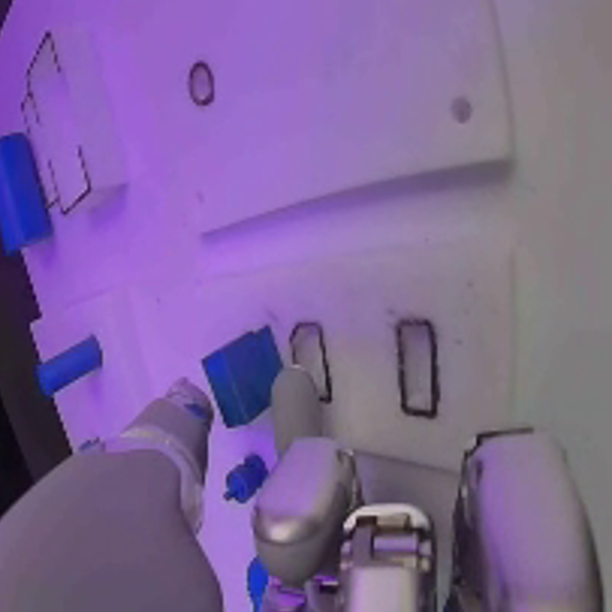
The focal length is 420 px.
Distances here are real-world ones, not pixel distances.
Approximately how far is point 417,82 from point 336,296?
0.054m

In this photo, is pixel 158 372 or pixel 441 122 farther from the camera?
pixel 158 372

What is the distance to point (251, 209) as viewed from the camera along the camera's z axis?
0.137 m

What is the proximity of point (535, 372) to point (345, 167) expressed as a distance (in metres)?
0.066

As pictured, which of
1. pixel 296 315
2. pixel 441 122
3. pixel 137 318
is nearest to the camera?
pixel 441 122

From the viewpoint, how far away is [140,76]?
15.7 cm

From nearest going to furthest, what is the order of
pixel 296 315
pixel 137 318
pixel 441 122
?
pixel 441 122 → pixel 296 315 → pixel 137 318

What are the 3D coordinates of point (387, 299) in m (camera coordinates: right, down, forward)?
(0.023, -0.002, 0.118)

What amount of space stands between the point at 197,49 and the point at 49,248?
18.9 cm

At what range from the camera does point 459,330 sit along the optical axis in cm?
10.7

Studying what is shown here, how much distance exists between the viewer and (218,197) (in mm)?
144

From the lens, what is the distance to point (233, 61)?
12.7 cm

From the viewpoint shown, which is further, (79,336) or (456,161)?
(79,336)

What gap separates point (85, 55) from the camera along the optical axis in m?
0.165

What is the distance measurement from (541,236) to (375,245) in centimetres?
4.6

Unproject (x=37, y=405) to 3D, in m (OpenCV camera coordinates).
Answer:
(-0.314, 0.078, 0.413)

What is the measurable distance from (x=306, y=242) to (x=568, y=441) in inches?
3.55

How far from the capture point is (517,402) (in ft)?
0.354

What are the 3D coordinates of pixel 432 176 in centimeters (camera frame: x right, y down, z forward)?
(3.3, -2.8, 10.8)

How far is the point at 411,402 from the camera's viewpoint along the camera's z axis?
12.0 cm

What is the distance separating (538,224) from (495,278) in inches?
0.60

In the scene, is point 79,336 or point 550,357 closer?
point 550,357

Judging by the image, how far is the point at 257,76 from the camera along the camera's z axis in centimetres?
12.3
